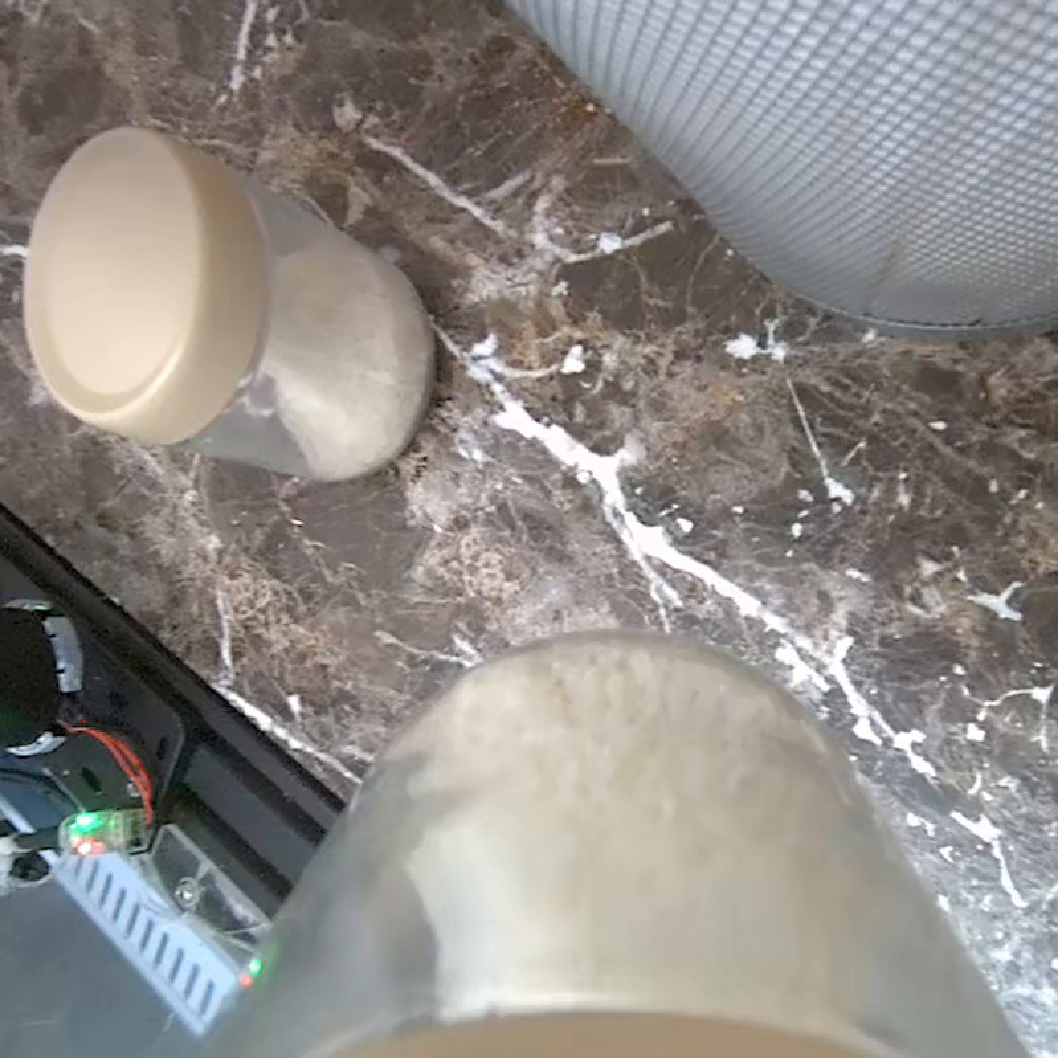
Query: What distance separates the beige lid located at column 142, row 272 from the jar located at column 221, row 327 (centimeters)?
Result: 3 centimeters
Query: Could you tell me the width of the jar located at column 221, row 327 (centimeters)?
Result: 8 centimeters
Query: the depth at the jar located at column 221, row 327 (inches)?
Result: 10 inches
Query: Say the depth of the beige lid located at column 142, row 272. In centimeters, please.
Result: 25 centimeters
